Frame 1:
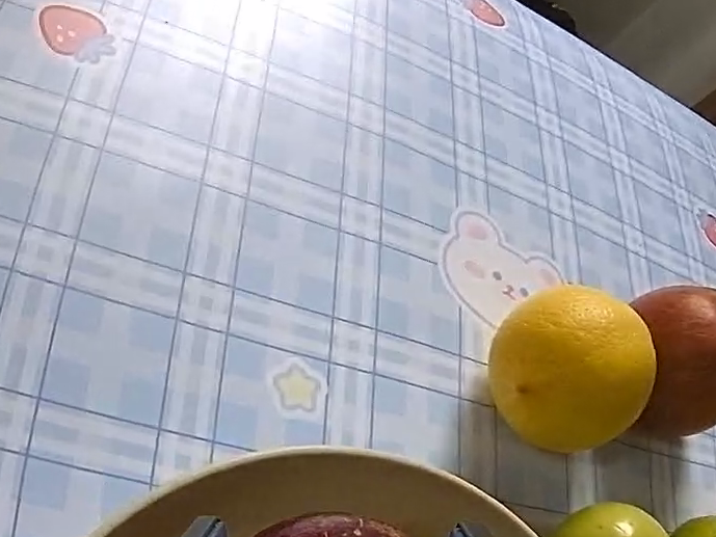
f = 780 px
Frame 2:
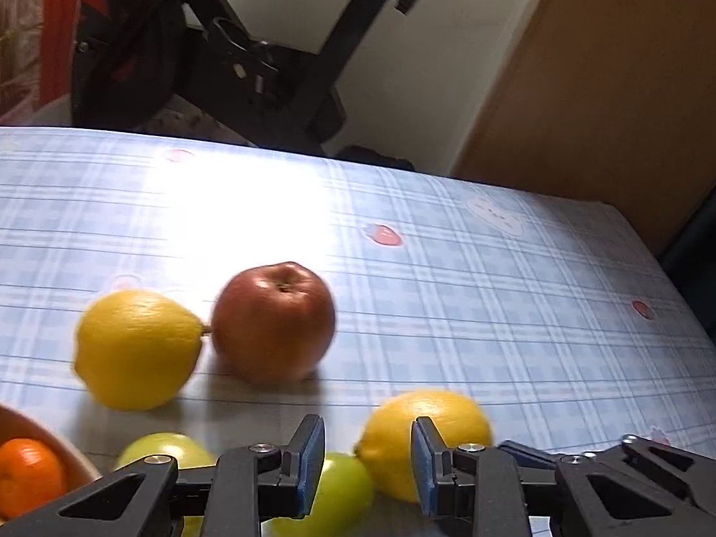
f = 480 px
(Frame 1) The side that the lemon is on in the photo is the right.
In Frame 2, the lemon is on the left.
